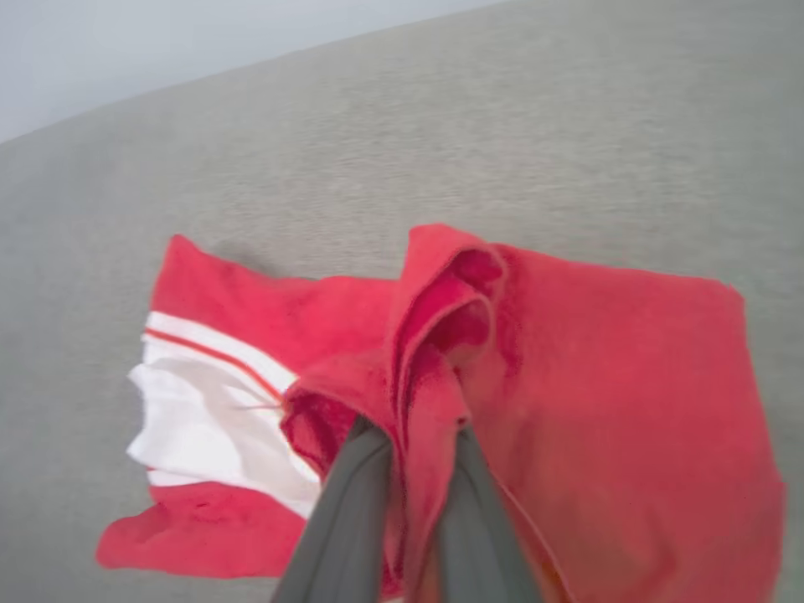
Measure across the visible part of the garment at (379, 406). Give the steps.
True size ≈ 26.6 cm
Opposite edges: (134, 380), (769, 448)
Size in the image = √((769 - 134)² + (448 - 380)²) = 639 px
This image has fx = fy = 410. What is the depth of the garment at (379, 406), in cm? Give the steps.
Depth = focal length × true size / size in the image = 410 × 26.6 / 639 = 17.1 cm
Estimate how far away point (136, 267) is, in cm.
26.9
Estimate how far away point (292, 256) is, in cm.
23.2
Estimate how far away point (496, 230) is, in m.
0.203
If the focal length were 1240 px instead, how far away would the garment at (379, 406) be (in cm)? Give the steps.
Depth = focal length × true size / size in the image = 1240 × 26.6 / 639 = 51.6 cm
